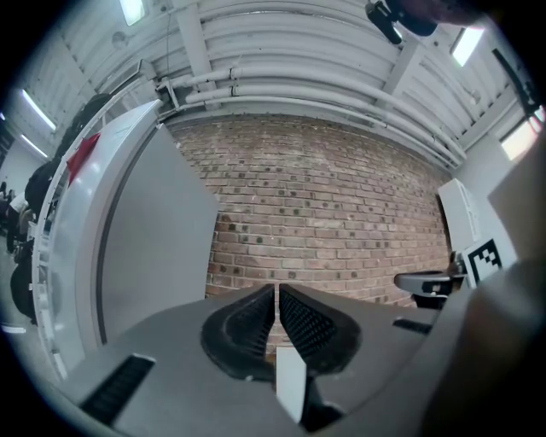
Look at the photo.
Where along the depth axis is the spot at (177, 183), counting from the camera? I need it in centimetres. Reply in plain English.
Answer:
The spot at (177, 183) appears at a camera distance of 33.2 cm.
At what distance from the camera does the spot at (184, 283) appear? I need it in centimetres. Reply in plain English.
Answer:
Relative to the camera, the spot at (184, 283) sits at a depth of 38.0 cm.
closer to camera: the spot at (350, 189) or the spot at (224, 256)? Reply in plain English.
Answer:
Between the spot at (350, 189) and the spot at (224, 256), the one more in the foreground is the spot at (224, 256).
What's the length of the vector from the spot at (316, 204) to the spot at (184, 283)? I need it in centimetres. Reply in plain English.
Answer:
The actual distance between the spot at (316, 204) and the spot at (184, 283) is close to 76.4 cm.
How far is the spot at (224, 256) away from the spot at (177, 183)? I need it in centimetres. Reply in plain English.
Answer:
The actual distance between the spot at (224, 256) and the spot at (177, 183) is close to 45.0 cm.
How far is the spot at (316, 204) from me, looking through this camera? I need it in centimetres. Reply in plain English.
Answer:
Along the camera's viewing axis, the spot at (316, 204) is 76.0 cm out.
